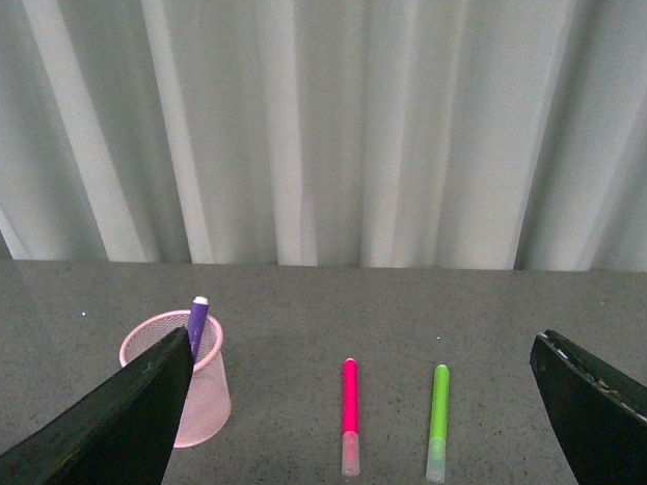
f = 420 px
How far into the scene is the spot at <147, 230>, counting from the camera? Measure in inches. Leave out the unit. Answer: 26.7
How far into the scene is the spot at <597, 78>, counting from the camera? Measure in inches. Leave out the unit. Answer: 20.6
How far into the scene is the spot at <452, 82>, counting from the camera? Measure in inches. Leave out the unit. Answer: 22.3
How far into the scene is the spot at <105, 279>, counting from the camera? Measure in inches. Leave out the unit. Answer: 25.3
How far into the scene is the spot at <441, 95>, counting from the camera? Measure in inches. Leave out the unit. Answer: 22.5
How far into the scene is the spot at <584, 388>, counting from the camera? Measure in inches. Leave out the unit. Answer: 3.1
